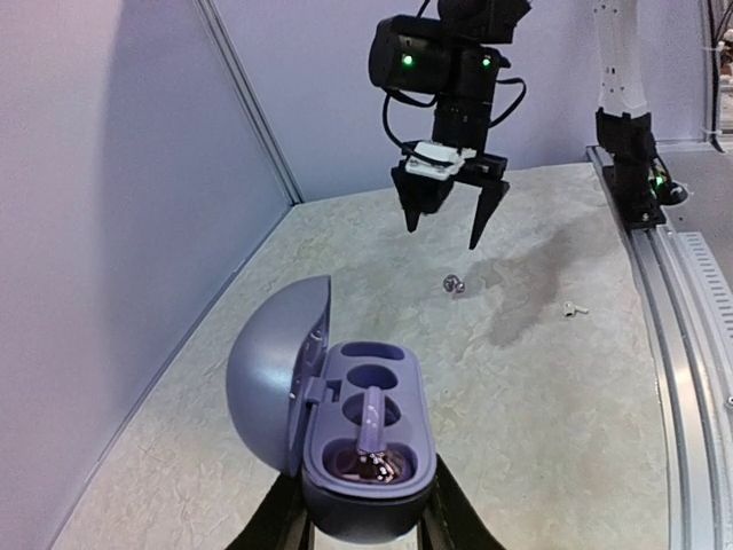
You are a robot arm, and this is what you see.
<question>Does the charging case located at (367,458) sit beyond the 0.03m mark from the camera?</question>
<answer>Yes.</answer>
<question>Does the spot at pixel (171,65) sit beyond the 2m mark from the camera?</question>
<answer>No.</answer>
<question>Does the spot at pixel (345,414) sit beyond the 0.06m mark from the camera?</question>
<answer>Yes.</answer>
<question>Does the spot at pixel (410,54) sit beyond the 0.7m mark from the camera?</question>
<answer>No.</answer>
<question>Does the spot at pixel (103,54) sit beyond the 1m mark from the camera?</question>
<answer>No.</answer>
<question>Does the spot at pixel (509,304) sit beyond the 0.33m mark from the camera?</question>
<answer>Yes.</answer>
